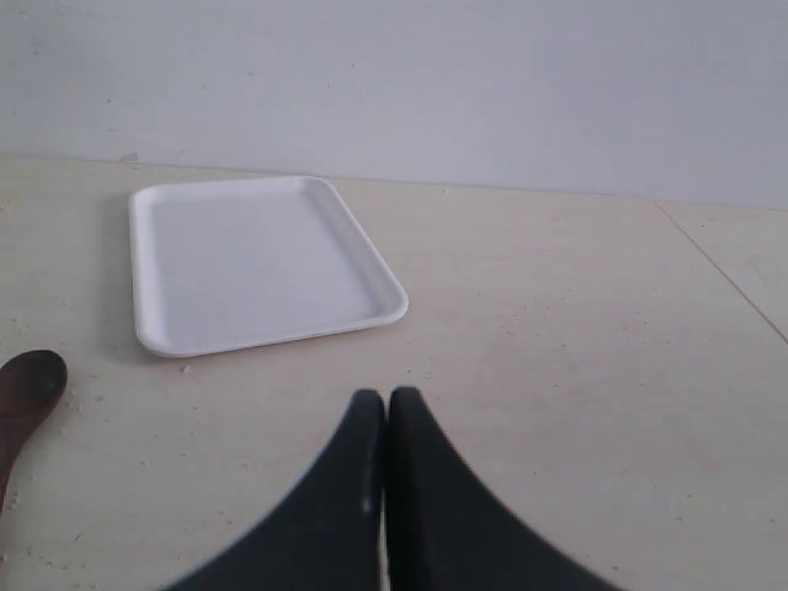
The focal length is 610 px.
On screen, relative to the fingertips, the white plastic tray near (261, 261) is higher.
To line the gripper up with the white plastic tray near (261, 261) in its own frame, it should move 10.5 cm to the left and 10.1 cm down.
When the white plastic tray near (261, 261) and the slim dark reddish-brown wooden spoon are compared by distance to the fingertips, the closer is the slim dark reddish-brown wooden spoon.
